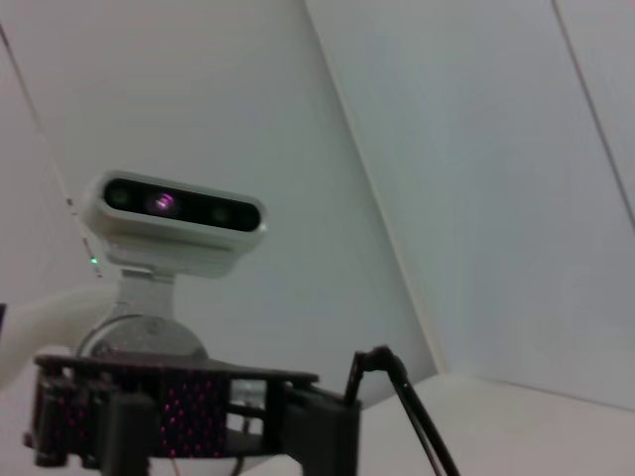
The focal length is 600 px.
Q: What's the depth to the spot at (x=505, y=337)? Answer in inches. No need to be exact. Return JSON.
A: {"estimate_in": 27}
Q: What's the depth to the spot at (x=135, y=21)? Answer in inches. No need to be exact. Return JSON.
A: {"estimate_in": 28}
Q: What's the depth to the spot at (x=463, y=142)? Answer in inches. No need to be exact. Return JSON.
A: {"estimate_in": 25}
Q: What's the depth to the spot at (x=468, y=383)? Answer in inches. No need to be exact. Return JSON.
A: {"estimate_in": 30}
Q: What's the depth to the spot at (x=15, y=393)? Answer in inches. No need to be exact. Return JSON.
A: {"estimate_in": 26}
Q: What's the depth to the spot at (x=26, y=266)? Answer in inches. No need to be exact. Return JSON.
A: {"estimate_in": 26}
